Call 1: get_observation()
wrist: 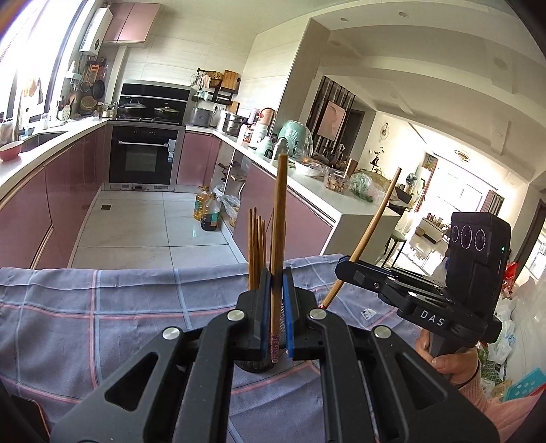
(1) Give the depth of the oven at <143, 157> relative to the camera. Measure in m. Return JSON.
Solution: {"result_m": 1.86}
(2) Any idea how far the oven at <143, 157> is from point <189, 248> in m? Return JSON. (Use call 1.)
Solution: {"result_m": 1.20}
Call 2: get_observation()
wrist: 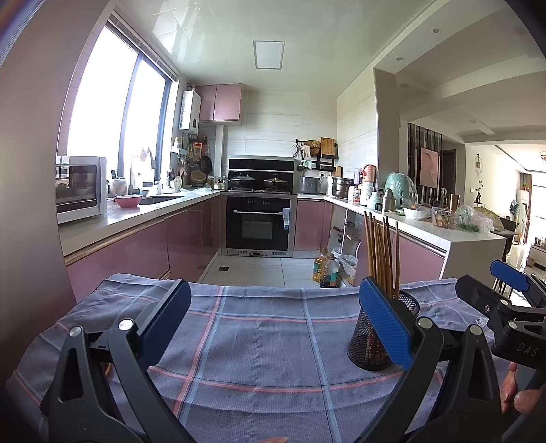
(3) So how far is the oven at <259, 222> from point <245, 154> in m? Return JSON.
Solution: {"result_m": 1.04}
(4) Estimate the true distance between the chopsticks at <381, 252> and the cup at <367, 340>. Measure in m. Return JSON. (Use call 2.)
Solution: {"result_m": 0.13}
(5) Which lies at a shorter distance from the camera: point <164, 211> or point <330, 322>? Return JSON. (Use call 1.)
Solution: {"result": "point <330, 322>"}
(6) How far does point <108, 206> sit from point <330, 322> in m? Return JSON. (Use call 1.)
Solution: {"result_m": 2.24}
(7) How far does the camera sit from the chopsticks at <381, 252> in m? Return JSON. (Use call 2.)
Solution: {"result_m": 0.28}
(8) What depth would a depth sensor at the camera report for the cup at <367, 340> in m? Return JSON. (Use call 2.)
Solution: {"result_m": 0.22}
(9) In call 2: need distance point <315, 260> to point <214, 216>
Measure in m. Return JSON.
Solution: {"result_m": 1.23}
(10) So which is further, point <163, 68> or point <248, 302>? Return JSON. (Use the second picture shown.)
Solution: {"result": "point <163, 68>"}
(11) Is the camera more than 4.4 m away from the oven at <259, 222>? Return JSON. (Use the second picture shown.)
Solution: {"result": false}
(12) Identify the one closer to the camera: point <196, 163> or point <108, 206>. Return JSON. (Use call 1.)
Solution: {"result": "point <108, 206>"}
